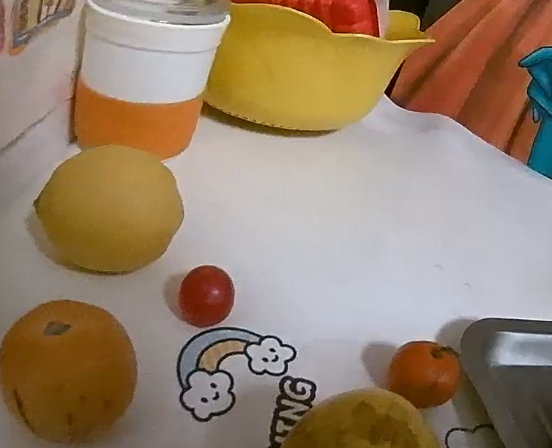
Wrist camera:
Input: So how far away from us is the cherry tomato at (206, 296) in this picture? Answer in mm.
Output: 218
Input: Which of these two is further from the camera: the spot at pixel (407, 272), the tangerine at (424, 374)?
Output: spot at pixel (407, 272)
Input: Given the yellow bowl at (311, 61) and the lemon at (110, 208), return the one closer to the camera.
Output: lemon
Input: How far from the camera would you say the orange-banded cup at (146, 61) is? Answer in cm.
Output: 28.4
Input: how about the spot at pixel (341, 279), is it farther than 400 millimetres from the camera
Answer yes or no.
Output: No.
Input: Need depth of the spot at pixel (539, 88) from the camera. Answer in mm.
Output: 745
